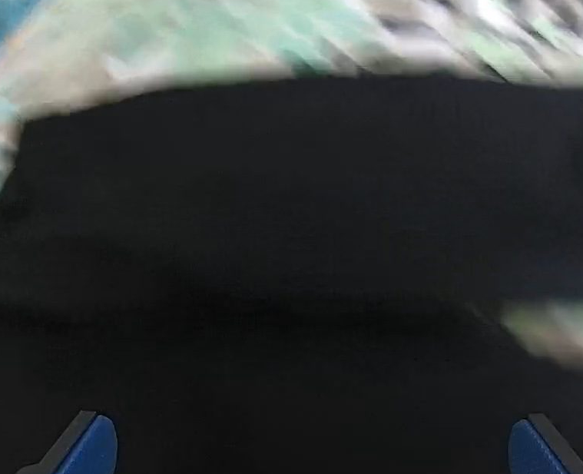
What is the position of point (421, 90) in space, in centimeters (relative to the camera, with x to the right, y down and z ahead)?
(8.7, -10.1, 30.3)

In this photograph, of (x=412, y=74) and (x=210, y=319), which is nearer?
(x=210, y=319)

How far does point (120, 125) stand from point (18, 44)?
0.274m

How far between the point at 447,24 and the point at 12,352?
391 millimetres

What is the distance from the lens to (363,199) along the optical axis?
0.250 m

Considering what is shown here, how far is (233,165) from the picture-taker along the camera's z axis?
0.280 m

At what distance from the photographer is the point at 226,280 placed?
22.2 centimetres

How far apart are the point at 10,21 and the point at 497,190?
589mm

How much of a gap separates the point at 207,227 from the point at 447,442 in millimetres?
156

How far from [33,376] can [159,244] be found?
10.3 cm

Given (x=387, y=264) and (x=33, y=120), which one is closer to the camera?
(x=387, y=264)

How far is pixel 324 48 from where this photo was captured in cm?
35.2

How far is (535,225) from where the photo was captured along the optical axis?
22.4cm

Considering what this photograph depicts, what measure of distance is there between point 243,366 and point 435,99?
8.25 inches

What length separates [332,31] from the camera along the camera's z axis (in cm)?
36.2

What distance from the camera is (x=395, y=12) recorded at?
365 millimetres

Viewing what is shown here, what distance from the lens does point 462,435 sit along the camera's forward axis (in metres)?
0.179

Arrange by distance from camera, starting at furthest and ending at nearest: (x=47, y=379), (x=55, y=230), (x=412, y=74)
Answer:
(x=412, y=74), (x=55, y=230), (x=47, y=379)

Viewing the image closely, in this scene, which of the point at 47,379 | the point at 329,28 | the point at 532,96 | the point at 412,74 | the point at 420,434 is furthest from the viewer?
the point at 329,28

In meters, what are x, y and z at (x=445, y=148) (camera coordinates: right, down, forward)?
(0.090, -0.053, 0.267)

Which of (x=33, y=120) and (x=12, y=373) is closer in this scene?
(x=12, y=373)

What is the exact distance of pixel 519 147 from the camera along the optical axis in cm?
25.9

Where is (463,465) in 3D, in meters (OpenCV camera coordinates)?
(0.072, 0.095, 0.172)
